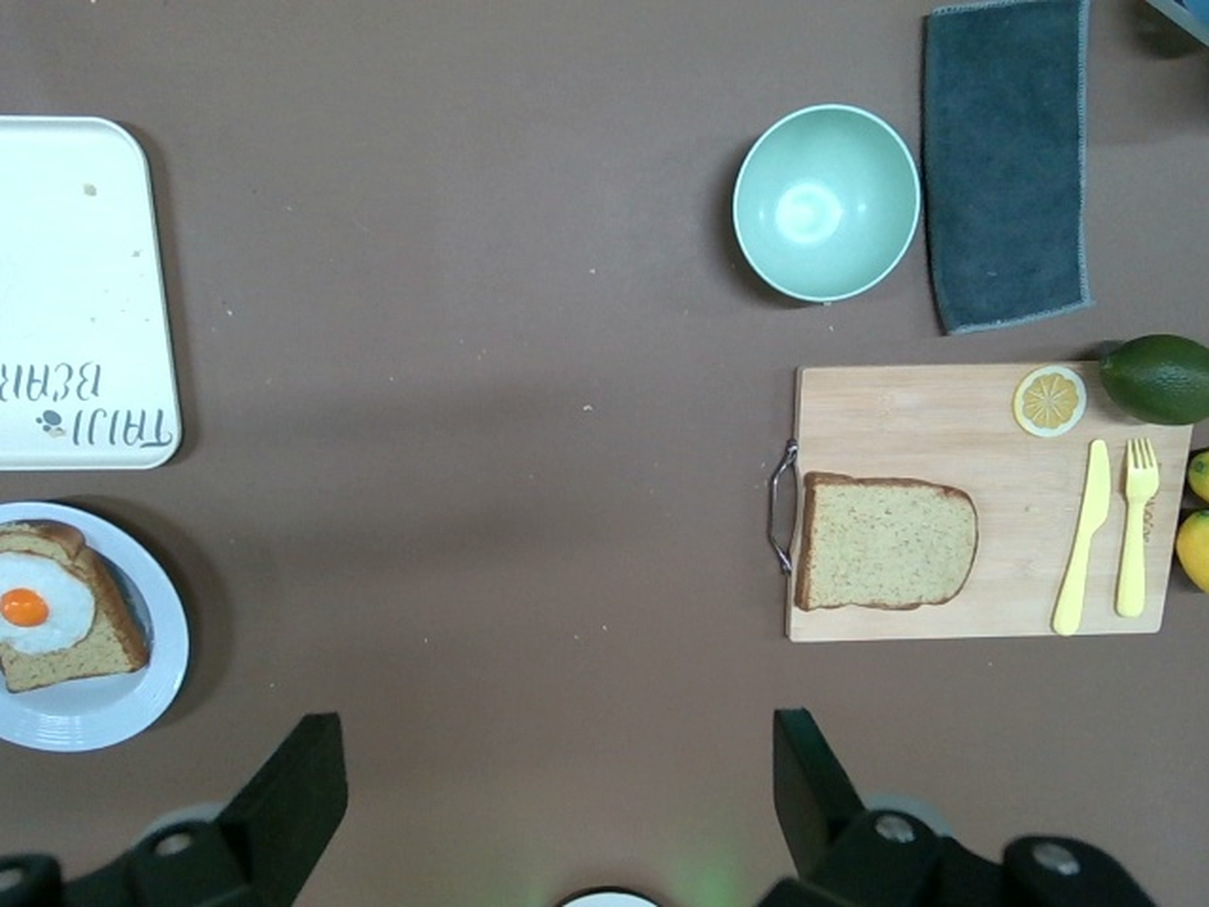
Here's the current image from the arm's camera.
<question>With the wrist camera held in place, toward which side should the cutting board at pixel column 934, row 424 be moved to centre it horizontally in the image?</question>
<answer>left</answer>
<question>Which way, left or right, should the plate at pixel column 85, row 350 be dragged across the image to reach the pale green bowl at pixel column 828, row 180?</question>
<answer>right</answer>
<question>Is the 300 millimeters opening of the gripper too small for the pale green bowl at pixel column 828, row 180? Answer yes or no.</question>
<answer>No</answer>
<question>If someone slid the plate at pixel column 85, row 350 over to the pale green bowl at pixel column 828, row 180, would it travel up or down in the frame?</question>
<answer>up</answer>
<question>Image question: is the pale green bowl at pixel column 828, row 180 up or down from the cutting board at pixel column 934, row 424?</question>
<answer>up</answer>
